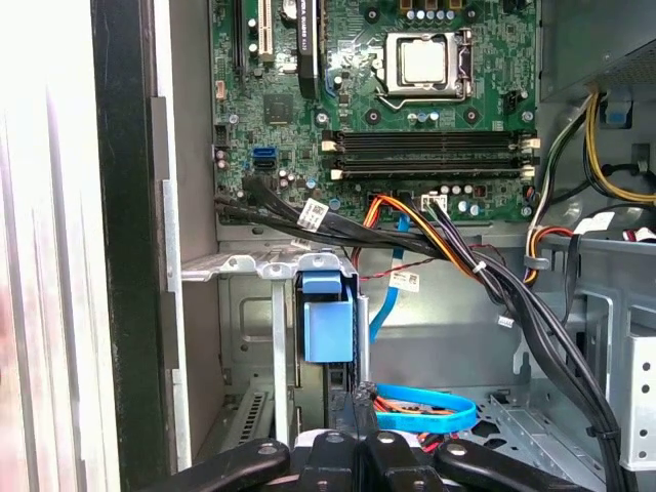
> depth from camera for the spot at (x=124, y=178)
15.1 centimeters
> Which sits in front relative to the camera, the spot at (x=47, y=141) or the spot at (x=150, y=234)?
the spot at (x=150, y=234)
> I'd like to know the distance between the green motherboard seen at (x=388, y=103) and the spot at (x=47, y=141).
27.1 centimeters
